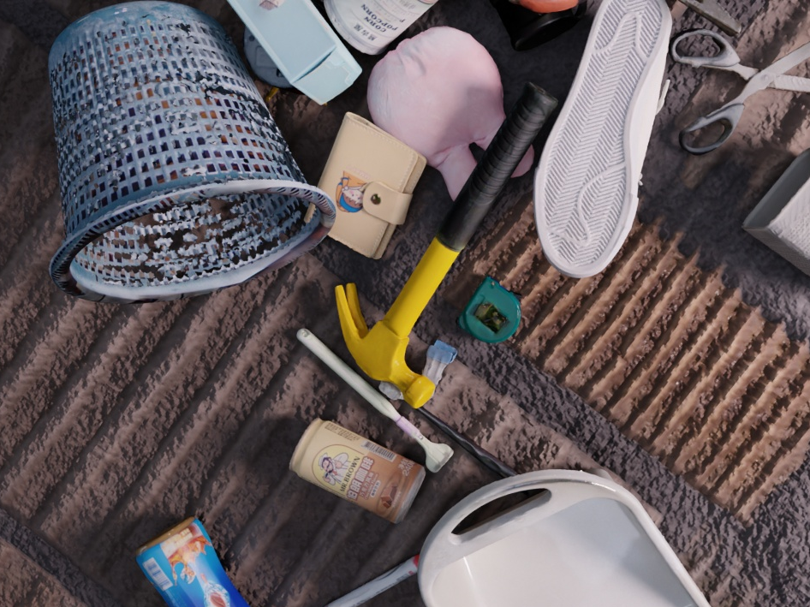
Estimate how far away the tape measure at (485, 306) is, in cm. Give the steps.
Opposite edges: (509, 290), (477, 339)
Actual size across the view ≈ 5.4 cm
Size in the image = sqrt((509 - 477)^2 + (339 - 290)^2) = 59 px
Focal length ≈ 790 px
Distance = focal length * actual size / size in the image = 790 * 5.4 / 59 = 72.3 cm
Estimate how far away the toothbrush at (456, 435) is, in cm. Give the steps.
Opposite edges: (379, 384), (510, 476)
Actual size across the view ≈ 15.3 cm
Size in the image = sqrt((510 - 379)^2 + (476 - 384)^2) = 160 px
Distance = focal length * actual size / size in the image = 790 * 15.3 / 160 = 75.5 cm
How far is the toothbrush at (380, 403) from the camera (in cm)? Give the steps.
Opposite edges: (306, 328), (443, 466)
Actual size across the view ≈ 18.6 cm
Size in the image = sqrt((443 - 306)^2 + (466 - 328)^2) = 194 px
Distance = focal length * actual size / size in the image = 790 * 18.6 / 194 = 75.7 cm
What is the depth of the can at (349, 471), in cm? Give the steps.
Opposite edges: (299, 440), (415, 498)
Actual size across the view ≈ 12.1 cm
Size in the image = sqrt((415 - 299)^2 + (498 - 440)^2) = 130 px
Distance = focal length * actual size / size in the image = 790 * 12.1 / 130 = 73.5 cm
